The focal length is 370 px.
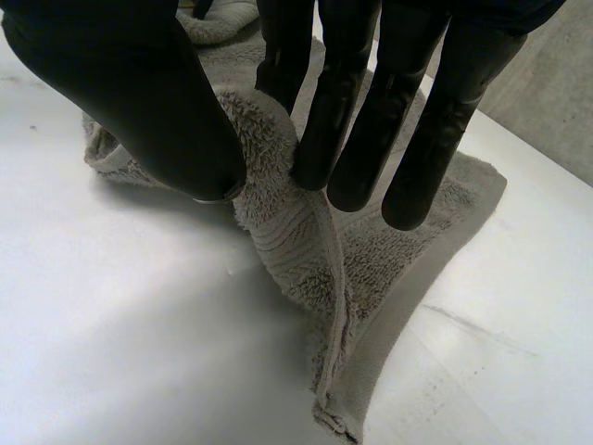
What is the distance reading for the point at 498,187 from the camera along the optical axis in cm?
38.3

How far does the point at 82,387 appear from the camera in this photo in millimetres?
133

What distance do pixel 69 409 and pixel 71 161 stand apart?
0.461 ft

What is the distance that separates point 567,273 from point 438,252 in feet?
0.478

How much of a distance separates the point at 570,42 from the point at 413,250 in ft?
1.759

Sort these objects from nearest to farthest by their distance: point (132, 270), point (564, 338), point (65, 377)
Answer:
point (65, 377) < point (132, 270) < point (564, 338)

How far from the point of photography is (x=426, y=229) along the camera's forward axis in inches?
10.70

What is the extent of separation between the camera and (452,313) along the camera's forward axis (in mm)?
223

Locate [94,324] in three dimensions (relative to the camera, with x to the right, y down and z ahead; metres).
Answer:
(-0.082, 0.043, 0.150)

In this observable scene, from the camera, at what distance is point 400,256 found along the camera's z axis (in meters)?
0.235

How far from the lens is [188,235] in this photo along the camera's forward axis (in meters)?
0.195

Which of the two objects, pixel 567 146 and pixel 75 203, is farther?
pixel 567 146

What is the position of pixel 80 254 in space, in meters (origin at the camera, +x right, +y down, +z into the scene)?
(-0.100, 0.017, 0.171)

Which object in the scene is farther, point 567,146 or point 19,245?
point 567,146

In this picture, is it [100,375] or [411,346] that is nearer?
[100,375]

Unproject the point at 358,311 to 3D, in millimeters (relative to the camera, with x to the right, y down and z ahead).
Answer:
(35, 49, 195)

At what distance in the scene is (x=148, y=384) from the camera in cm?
13.9

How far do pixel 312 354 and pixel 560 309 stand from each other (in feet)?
0.700

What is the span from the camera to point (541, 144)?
598 mm

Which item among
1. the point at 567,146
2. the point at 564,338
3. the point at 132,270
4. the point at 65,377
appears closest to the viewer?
the point at 65,377

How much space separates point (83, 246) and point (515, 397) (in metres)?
0.234

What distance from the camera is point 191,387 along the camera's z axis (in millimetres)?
143

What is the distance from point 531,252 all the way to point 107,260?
330 mm
